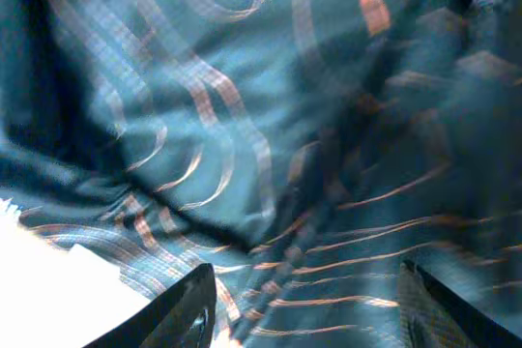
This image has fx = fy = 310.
please estimate depth for the fabric at (317, 145)
11.0 centimeters
How far laterally do the gripper fingers have to travel to be aligned with the fabric at (317, 145)?
0.4 centimeters to the right
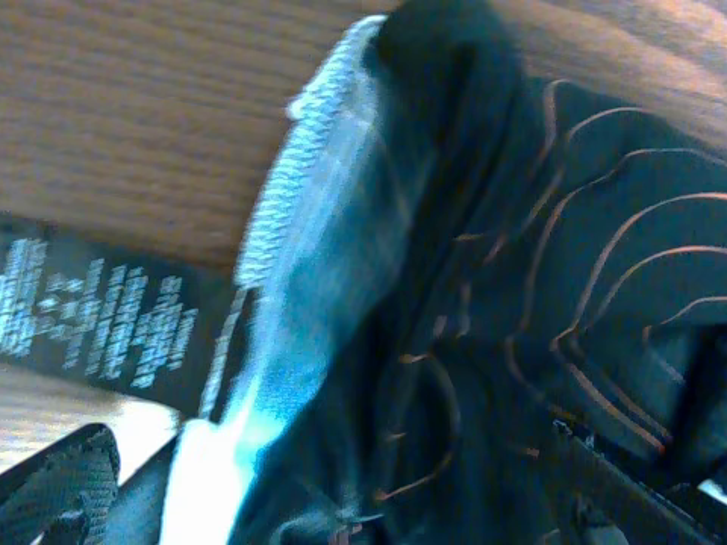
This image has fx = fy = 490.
please estimate depth for the black care label at (70, 309)
10.4 centimeters
How far laterally do the gripper fingers have to travel to be aligned with the jersey at (571, 273)?
6.0 centimeters to the right
